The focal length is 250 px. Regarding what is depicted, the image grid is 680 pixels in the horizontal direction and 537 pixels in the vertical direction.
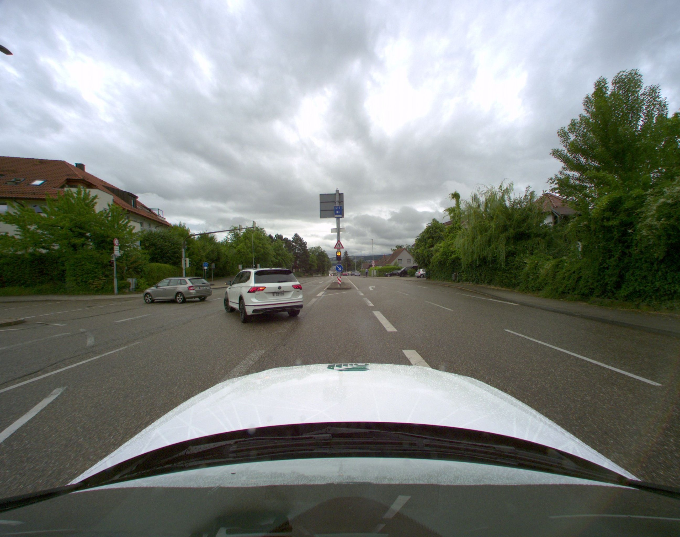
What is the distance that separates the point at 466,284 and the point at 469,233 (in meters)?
5.39

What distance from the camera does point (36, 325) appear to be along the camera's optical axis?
8.77 metres

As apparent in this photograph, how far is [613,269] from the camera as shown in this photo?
8.73m

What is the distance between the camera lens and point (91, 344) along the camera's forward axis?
19.3ft

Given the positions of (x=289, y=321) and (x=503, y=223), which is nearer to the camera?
(x=289, y=321)

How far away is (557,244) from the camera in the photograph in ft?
52.2

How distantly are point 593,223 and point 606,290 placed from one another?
241 cm

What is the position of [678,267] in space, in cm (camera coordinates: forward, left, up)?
(727, -955, -1)

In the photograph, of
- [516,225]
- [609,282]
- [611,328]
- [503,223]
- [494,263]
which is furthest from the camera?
[494,263]

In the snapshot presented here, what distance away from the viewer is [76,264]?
19.2m

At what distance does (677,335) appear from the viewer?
222 inches

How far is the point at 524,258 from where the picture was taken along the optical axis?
15043 millimetres

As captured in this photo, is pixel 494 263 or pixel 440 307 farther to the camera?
pixel 494 263

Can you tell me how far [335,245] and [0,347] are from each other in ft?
55.4

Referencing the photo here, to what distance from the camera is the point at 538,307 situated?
975cm

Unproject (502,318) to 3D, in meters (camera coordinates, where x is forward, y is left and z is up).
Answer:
(7.59, -4.70, -1.51)

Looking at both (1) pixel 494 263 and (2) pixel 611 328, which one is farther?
(1) pixel 494 263

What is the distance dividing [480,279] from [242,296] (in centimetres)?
2038

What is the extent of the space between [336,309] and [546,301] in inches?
346

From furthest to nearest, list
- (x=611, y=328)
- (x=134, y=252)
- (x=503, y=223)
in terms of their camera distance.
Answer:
(x=134, y=252) > (x=503, y=223) > (x=611, y=328)

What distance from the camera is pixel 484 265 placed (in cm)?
2064

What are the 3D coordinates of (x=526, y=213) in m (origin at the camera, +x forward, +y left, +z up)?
(16.35, -11.71, 3.42)

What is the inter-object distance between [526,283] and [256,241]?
4196 cm
